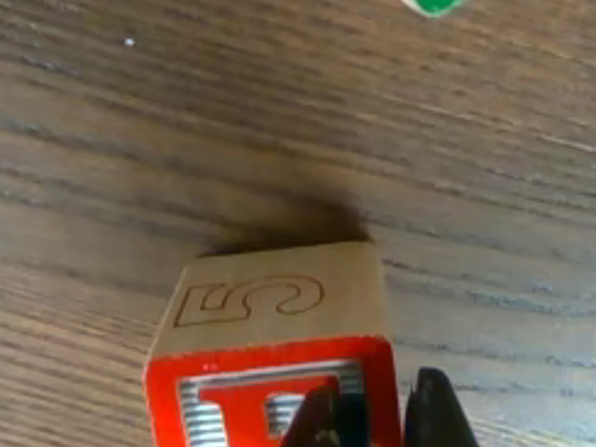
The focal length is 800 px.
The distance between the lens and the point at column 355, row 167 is 12 cm.
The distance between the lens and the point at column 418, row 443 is 8 cm.
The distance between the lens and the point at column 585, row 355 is 13 cm.
